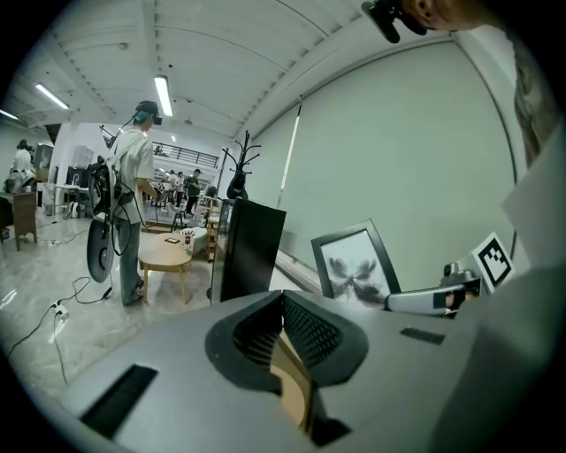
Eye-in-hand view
- which farther the spot at pixel (330, 225) or the spot at pixel (330, 304): The spot at pixel (330, 225)
- depth to the spot at pixel (205, 157): 5.59 meters
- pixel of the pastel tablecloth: No pastel tablecloth in view
